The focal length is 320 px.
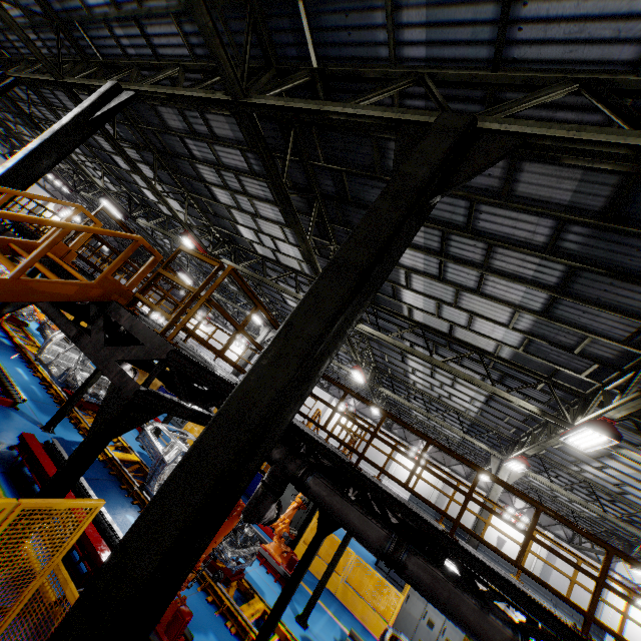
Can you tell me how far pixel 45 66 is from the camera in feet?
28.6

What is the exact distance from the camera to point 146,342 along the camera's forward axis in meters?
4.27

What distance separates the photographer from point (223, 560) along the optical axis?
307 inches

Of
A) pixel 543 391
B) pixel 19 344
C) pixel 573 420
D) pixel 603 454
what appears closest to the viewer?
pixel 573 420

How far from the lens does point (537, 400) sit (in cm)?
1054

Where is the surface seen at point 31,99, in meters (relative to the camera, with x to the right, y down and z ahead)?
(-13.81, -10.56, 15.32)

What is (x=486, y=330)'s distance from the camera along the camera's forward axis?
8945mm

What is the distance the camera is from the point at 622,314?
5.83 m

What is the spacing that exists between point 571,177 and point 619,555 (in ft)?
19.0

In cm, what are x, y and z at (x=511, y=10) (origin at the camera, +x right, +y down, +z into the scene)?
(209, -340, 352)

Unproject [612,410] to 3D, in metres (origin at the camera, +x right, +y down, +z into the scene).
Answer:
(5.90, 1.81, 6.48)

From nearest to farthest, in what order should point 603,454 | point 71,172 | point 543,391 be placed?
1. point 543,391
2. point 603,454
3. point 71,172

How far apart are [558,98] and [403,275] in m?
5.47

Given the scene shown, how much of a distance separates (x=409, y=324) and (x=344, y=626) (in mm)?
9791

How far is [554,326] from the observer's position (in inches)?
284

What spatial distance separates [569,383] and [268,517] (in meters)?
8.43

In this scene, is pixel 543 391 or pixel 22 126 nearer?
pixel 543 391

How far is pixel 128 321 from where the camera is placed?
15.0ft

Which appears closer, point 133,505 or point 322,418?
point 133,505

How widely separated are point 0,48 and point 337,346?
19.4m

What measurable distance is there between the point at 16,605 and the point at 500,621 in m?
6.19

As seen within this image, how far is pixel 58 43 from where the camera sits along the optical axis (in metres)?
8.77

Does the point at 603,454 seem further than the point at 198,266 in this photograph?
No
